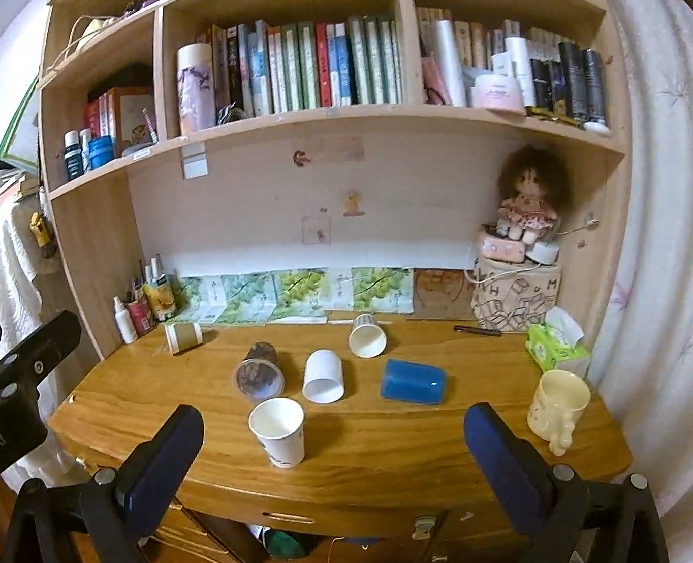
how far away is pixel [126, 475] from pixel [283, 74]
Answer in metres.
It comes to 0.621 metres.
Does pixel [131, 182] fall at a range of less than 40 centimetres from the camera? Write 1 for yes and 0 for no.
0
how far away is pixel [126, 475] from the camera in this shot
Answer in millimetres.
It's 60 millimetres away.
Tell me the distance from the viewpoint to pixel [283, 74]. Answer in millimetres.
About 490 millimetres.
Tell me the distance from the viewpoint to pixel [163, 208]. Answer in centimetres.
Pixel [163, 208] sits about 77.2 centimetres away.
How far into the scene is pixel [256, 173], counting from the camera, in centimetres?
Looks like 72.3 centimetres.
